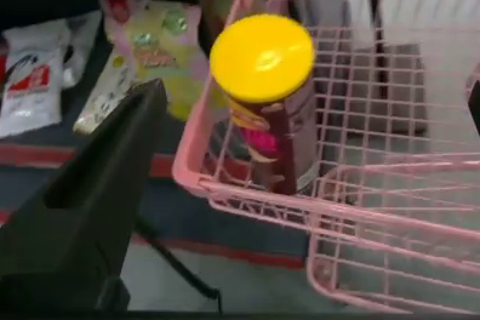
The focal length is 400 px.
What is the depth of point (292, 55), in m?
0.27
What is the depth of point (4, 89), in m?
0.77
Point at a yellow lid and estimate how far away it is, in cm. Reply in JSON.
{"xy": [262, 55], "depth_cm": 27.5}
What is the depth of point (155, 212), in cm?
104.4
